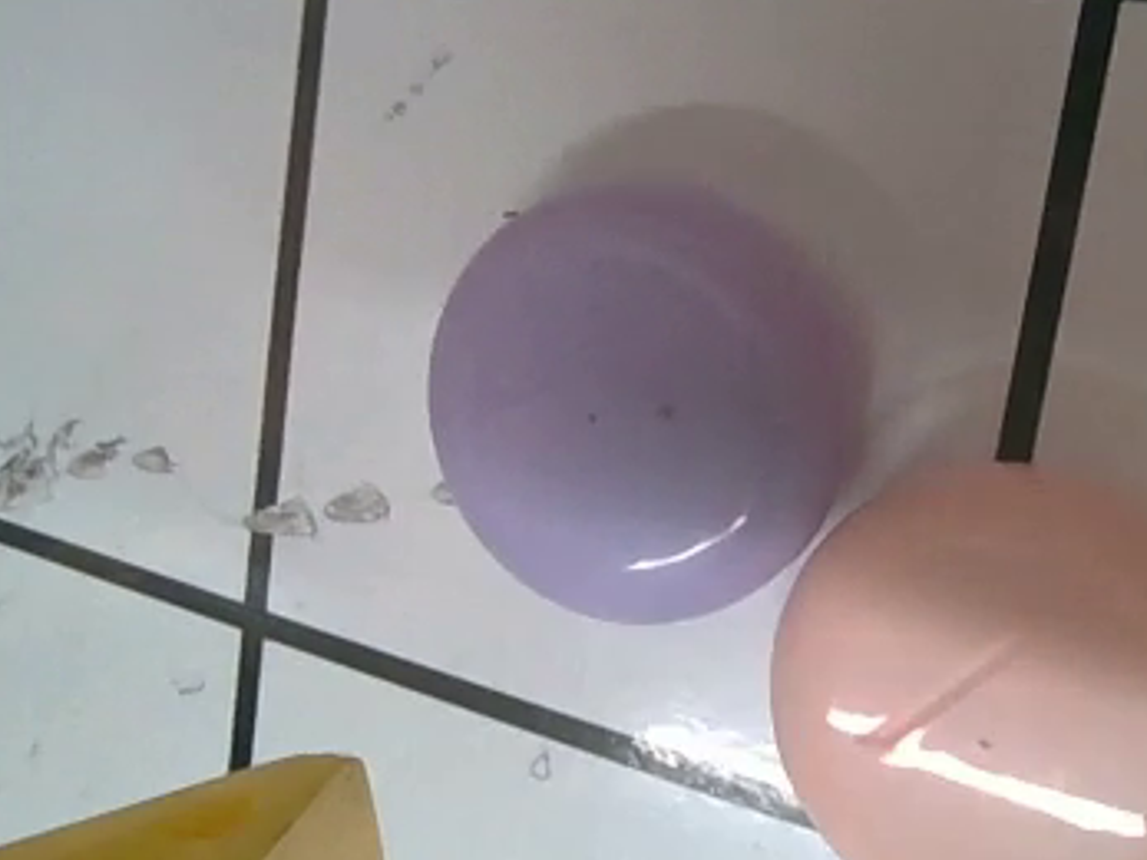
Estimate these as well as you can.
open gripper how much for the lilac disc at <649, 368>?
~0.048 m.
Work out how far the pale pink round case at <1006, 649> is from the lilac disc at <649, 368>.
~0.046 m.
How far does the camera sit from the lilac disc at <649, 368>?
~0.137 m.
